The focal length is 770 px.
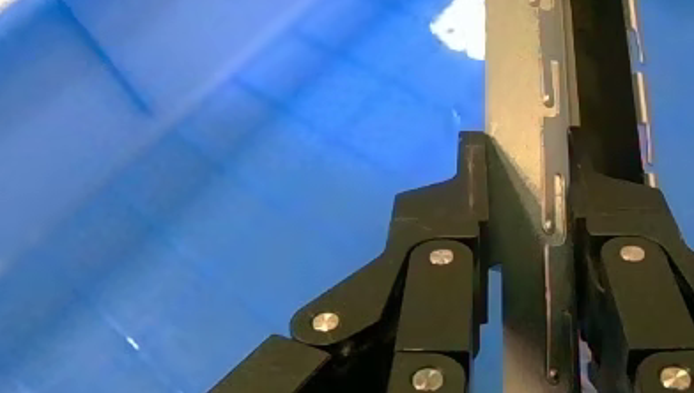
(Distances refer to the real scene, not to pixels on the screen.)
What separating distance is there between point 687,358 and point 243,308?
0.180 m

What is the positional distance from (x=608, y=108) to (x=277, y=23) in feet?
0.618

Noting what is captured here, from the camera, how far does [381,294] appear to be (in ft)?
0.384

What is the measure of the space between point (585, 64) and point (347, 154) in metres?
0.118

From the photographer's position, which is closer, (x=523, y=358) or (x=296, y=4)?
(x=523, y=358)

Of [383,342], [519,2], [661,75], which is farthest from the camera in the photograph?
[661,75]

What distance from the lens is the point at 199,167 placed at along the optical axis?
297 millimetres

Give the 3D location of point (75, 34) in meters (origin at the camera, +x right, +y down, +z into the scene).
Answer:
(-0.091, -0.056, 0.278)

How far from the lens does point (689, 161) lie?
234 millimetres

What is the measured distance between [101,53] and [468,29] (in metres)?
0.133

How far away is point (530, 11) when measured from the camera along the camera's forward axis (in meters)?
0.161

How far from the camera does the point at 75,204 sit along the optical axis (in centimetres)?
30.5

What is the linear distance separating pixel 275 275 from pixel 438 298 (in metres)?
0.152

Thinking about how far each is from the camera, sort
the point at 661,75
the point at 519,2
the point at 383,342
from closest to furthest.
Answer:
the point at 383,342 → the point at 519,2 → the point at 661,75

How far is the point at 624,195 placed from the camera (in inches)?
5.41

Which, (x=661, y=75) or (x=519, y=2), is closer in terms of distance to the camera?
(x=519, y=2)

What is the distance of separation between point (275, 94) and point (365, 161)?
55 mm

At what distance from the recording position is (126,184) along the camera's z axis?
0.303 metres

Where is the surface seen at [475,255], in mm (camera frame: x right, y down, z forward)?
(21, 10, 126)

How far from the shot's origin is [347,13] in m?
0.322

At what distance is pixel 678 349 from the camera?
9.5 cm

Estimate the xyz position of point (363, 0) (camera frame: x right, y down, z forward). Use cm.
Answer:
(0.8, -8.2, 32.3)

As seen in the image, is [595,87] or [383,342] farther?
[595,87]
